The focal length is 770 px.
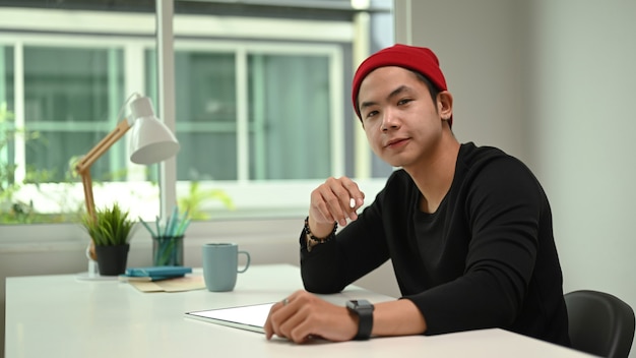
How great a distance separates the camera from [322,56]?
780 cm

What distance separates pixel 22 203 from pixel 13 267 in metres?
0.31

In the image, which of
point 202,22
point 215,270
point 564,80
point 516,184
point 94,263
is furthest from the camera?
point 202,22

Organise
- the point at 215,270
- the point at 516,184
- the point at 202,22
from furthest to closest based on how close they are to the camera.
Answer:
the point at 202,22 → the point at 215,270 → the point at 516,184

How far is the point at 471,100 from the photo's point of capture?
3.18 metres

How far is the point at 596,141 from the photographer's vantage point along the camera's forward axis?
2748mm

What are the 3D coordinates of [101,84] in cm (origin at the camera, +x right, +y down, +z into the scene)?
(-101, -44, 355)

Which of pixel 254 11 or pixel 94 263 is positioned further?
pixel 254 11

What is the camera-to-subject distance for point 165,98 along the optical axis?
283 cm

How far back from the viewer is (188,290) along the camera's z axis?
6.50 ft

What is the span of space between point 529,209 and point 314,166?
6322mm

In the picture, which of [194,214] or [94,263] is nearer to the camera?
[94,263]

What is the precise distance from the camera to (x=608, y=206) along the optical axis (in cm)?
270

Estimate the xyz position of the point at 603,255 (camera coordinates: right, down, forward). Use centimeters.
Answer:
(102, 27, 274)

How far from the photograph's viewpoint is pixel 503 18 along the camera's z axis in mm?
3229

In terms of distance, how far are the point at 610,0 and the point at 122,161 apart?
1963 mm

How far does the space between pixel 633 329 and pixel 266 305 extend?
0.76 meters

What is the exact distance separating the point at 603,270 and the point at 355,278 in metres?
1.22

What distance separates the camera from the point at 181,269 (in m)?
2.20

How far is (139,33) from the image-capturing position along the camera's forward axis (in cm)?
364

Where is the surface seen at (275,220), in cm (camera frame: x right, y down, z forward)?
(-16, 16, 294)

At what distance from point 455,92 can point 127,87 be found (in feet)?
4.84
